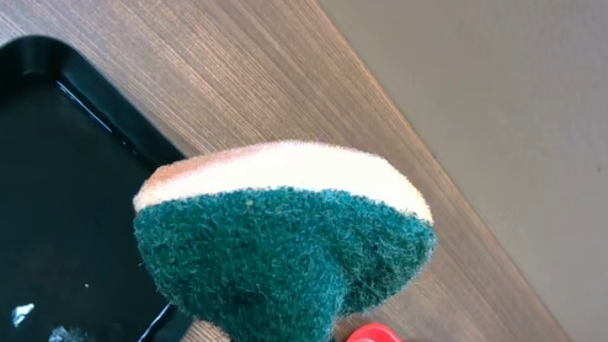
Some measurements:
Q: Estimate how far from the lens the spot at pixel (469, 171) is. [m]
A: 0.515 meters
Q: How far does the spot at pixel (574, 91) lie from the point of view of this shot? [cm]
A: 38.8 centimeters
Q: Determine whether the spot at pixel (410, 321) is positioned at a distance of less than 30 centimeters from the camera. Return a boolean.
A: false
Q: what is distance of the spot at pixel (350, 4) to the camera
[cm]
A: 43.6 centimeters
